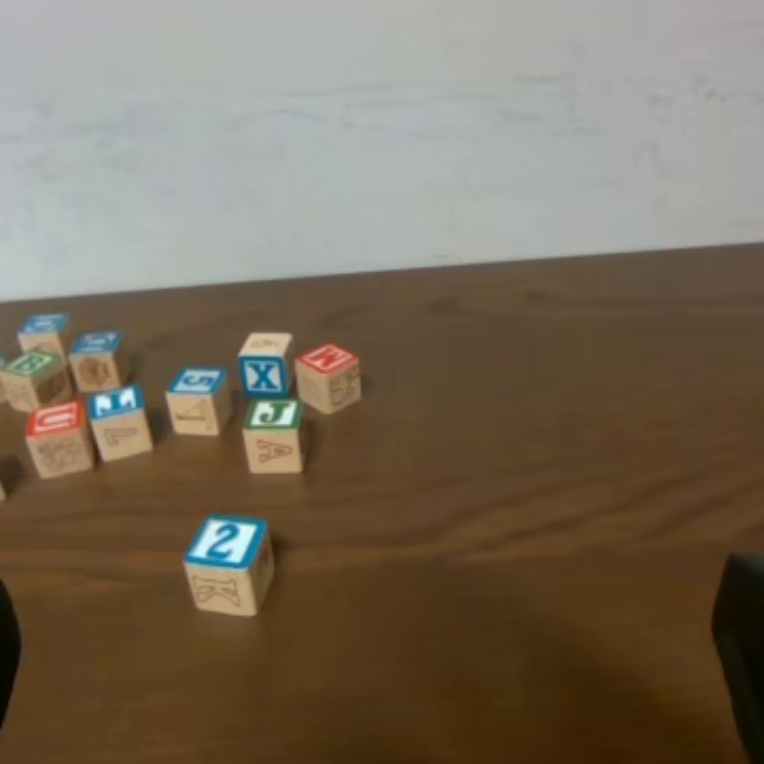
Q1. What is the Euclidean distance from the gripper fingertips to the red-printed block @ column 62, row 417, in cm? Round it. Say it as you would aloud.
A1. thirty-four centimetres

